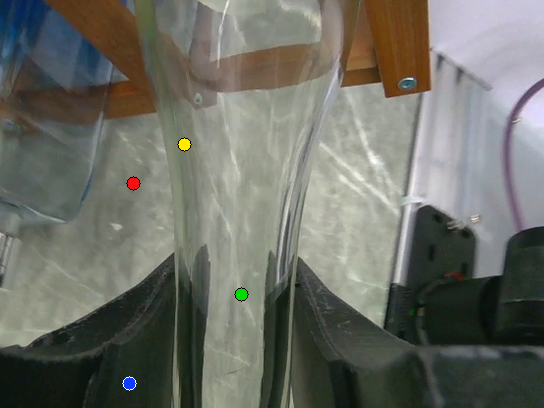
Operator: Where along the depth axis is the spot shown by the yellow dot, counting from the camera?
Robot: 116 mm
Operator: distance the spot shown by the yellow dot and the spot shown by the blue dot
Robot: 68 mm
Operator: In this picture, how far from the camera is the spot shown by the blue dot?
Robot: 65 mm
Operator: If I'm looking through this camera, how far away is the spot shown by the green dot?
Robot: 116 mm
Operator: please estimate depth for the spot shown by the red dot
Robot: 273 mm
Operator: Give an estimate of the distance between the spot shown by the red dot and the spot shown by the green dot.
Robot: 182 mm
